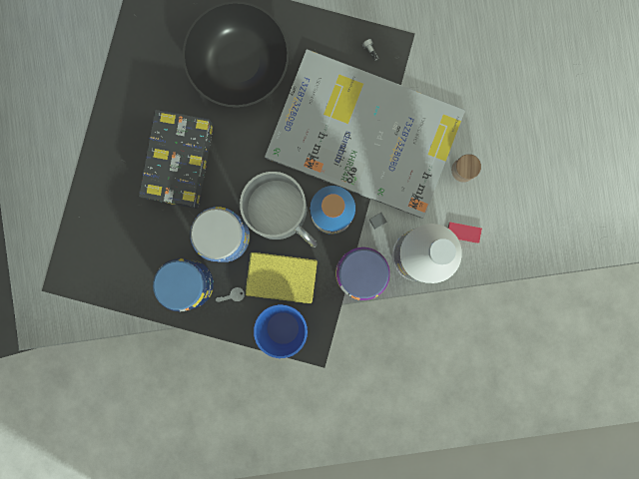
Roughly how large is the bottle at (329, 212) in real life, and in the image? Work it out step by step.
True size ≈ 6.3 cm
Opposite edges: (316, 226), (349, 192)
Size in pixels = √((349 - 316)² + (226 - 192)²) = 47 px
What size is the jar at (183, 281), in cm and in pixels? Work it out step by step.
True size ≈ 7.0 cm
Opposite edges: (183, 258), (183, 310)
Size in pixels = 310 - 258 = 52 px
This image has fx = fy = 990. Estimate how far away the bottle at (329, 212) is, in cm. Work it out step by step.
Distance = focal length · true size / size in pixels = 990 · 6.3 / 47 = 132.7 cm
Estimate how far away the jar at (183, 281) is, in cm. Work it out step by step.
Distance = focal length · true size / size in pixels = 990 · 7.0 / 52 = 133.3 cm
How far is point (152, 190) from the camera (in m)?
1.38
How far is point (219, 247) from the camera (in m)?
1.33
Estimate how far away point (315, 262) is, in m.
1.40
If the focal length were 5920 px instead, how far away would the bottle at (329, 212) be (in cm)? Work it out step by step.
Distance = focal length · true size / size in pixels = 5920 · 6.3 / 47 = 793.5 cm
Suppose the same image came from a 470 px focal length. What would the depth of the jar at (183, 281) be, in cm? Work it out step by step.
Distance = focal length · true size / size in pixels = 470 · 7.0 / 52 = 63.3 cm
